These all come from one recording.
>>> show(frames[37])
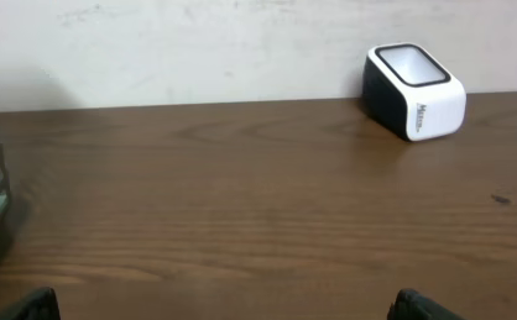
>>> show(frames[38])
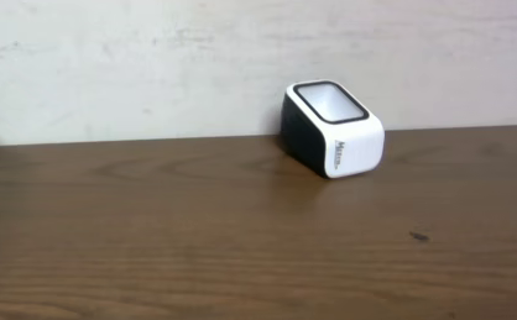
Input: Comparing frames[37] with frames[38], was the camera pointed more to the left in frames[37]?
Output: yes
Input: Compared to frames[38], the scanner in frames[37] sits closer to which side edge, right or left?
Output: right
